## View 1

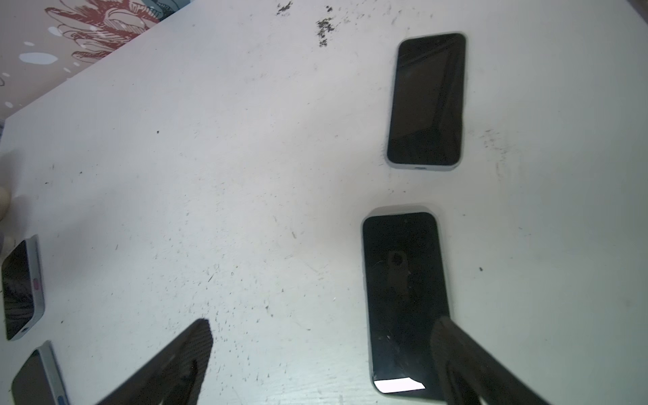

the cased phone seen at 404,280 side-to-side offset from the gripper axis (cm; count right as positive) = 8
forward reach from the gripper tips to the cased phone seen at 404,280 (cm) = 10
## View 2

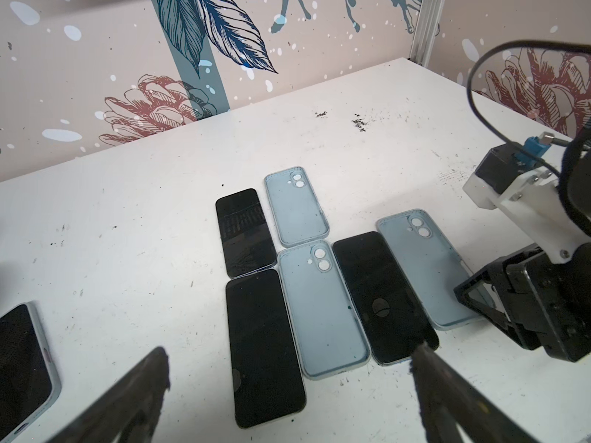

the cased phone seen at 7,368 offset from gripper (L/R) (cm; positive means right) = -32
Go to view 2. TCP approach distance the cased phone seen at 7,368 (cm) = 12
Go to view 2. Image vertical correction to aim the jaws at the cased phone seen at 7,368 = down
